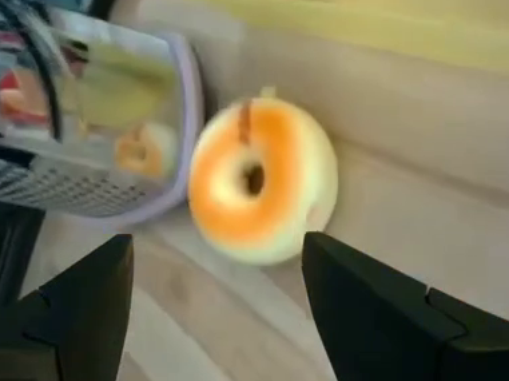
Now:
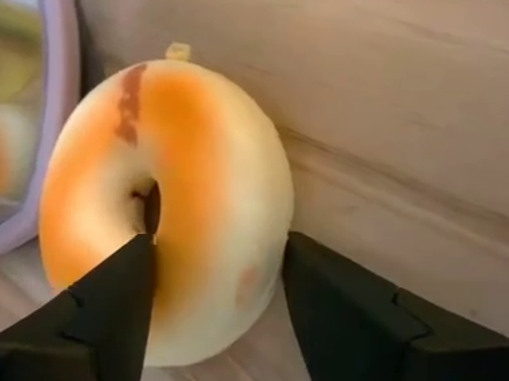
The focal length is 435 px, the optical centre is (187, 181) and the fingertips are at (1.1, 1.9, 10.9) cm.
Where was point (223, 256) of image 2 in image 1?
[304, 201]
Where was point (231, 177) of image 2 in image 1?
[306, 161]
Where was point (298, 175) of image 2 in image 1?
[341, 159]
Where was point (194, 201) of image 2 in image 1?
[286, 174]
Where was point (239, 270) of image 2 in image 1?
[312, 208]
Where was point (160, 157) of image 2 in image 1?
[264, 152]
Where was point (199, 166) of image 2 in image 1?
[288, 156]
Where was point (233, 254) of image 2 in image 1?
[305, 198]
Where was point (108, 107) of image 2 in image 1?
[231, 126]
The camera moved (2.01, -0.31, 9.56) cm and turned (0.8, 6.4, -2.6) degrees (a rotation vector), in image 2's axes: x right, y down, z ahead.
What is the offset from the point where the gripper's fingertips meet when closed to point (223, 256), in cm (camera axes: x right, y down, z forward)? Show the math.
Same point in image 1: (304, 201)
Lens distortion: small
Corrected for the turn = (304, 201) rotated by (-0.8, -6.4, 2.6) degrees = (252, 211)
Parallax in y = 211 - 256 = -45 px
Pixels from centre = 211 - 181 = 30 px
Depth = (focal length * move down - pixels from centre * move ahead) / parallax = (435 * (-0.31) - 30 * 9.56) / (-45) = (-134.85 - 286.8) / (-45) = -421.65 / (-45) = 9.4 cm
Right of the camera = (x - centre x) * depth / focal length = (223 - 187) * 9.4 / 435 = 0.8 cm
Down from the camera = (y - centre y) * depth / focal length = (256 - 181) * 9.4 / 435 = 1.6 cm
From the fingertips = (right, down, depth) - fingertips = (0.8, 1.6, 9.4) - (1.1, 1.9, 10.9) = (-0.3, -0.3, -1.5) cm
Is that point where the fingertips would close? yes
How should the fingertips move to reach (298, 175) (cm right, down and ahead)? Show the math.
Same point in image 1: (341, 159)
Lens distortion: small
Corrected for the turn = (341, 159) rotated by (-0.8, -6.4, 2.6) degrees = (289, 171)
Parallax in x = 289 - 298 = -9 px, too small to triangulate
Estimated depth: about 10.8 cm
Right of the camera = (x - centre x) * depth / focal length = (298 - 187) * 10.8 / 435 = 2.8 cm
Down from the camera = (y - centre y) * depth / focal length = (175 - 181) * 10.8 / 435 = -0.1 cm
From the fingertips = (right, down, depth) - fingertips = (2.8, -0.1, 10.8) - (1.1, 1.9, 10.9) = (1.7, -2.0, -0.1) cm
Is that point where the fingertips would close? no
